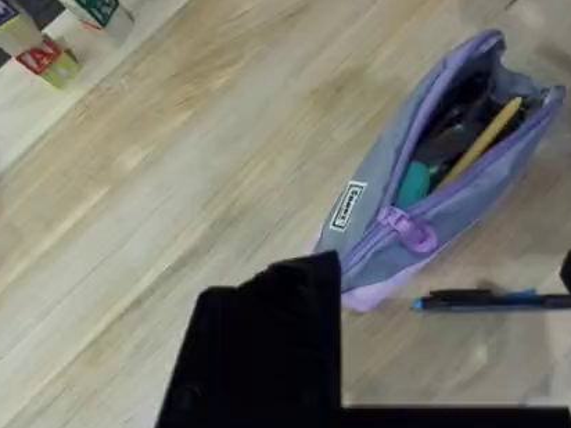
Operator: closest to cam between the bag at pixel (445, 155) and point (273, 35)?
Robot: The bag at pixel (445, 155)
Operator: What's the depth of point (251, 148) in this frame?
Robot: Approx. 45.3cm
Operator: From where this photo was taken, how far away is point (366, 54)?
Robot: Approx. 45.3cm
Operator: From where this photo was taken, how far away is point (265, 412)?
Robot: Approx. 10.3cm
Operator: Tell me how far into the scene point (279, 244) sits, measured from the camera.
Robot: Approx. 42.8cm
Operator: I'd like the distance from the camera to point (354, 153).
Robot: Approx. 43.4cm
